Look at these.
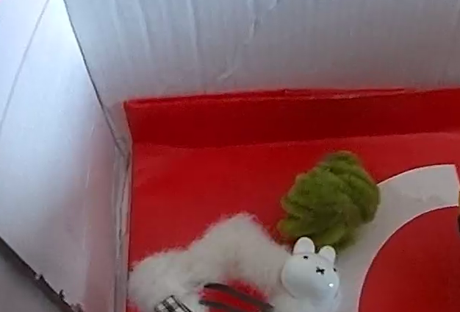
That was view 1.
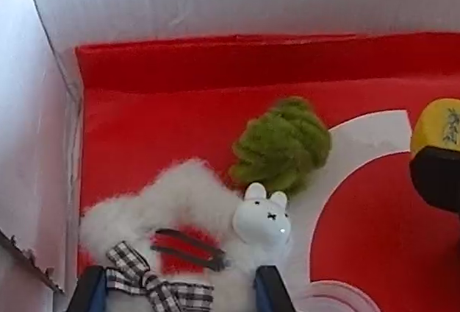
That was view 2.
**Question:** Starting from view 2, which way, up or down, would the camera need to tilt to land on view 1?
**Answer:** Up.

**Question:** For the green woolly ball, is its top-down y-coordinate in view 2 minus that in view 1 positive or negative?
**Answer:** Negative.

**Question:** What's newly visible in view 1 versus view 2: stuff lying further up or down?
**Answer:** Up.

